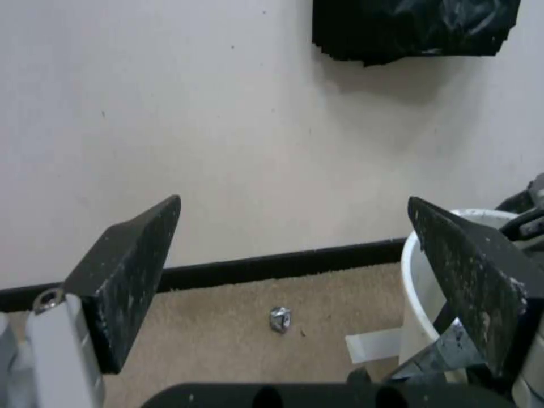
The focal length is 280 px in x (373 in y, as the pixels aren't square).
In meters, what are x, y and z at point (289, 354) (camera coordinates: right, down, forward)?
(0.036, 0.230, 0.576)

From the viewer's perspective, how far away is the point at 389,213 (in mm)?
683

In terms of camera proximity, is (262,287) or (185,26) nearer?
(185,26)

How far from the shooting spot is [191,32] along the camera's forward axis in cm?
49.2

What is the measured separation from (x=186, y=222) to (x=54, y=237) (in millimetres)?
303

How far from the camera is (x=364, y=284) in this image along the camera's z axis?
698 millimetres

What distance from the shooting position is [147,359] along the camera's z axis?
59.1 centimetres

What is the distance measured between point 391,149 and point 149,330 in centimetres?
63.0

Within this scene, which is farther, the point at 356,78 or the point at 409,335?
the point at 356,78

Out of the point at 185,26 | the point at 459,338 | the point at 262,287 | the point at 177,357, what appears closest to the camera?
the point at 459,338

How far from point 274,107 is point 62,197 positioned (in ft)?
1.576

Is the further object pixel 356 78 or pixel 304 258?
pixel 304 258

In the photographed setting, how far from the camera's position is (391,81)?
0.559 meters

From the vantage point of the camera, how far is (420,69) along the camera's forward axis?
21.79 inches

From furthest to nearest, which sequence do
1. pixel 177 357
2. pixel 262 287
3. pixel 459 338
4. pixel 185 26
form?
1. pixel 262 287
2. pixel 177 357
3. pixel 185 26
4. pixel 459 338

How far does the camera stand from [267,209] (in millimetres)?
655

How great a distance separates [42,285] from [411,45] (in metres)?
0.896

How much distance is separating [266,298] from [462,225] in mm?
616

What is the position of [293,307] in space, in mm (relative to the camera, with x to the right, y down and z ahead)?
(49, 180, 659)

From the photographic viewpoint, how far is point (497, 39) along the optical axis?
0.449 m

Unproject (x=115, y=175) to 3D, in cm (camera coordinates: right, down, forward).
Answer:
(-33.2, -4.9, 58.7)

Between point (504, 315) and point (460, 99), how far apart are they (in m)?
0.633

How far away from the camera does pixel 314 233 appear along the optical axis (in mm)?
695
